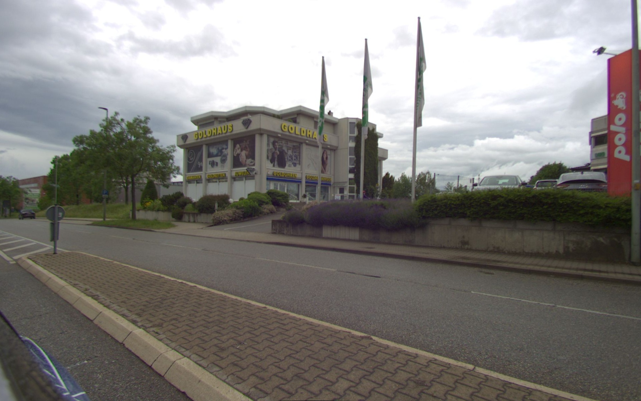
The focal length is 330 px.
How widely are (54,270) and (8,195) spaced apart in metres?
89.4

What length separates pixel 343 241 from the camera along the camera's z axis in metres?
13.9

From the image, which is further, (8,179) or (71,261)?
(8,179)

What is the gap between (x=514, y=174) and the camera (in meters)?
13.4

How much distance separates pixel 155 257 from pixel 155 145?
2087 centimetres

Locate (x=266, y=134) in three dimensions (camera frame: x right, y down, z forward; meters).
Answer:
(-5.14, -6.69, 35.14)

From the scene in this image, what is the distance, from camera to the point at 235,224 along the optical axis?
79.2 feet

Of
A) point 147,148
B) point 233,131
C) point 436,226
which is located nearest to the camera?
point 436,226

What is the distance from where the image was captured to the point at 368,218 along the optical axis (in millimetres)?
13277

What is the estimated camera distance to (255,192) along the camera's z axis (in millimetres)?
30741

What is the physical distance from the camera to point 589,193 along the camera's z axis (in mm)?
10719

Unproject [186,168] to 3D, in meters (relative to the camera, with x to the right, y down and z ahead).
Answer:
(-17.33, -4.06, 44.79)

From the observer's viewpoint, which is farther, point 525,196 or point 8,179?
point 8,179

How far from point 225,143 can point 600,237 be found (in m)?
36.2

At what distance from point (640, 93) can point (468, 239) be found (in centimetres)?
566

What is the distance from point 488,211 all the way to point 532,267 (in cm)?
290

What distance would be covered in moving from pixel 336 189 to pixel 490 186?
3221 cm

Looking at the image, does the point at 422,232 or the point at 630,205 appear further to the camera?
the point at 422,232

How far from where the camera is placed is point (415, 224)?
39.8ft

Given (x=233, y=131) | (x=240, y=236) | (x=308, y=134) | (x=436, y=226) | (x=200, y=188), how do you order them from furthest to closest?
(x=200, y=188) → (x=308, y=134) → (x=233, y=131) → (x=240, y=236) → (x=436, y=226)

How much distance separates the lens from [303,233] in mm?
15949

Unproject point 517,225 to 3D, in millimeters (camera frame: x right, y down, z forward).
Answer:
(6266, 785, 10312)

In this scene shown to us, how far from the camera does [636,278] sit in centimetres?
697
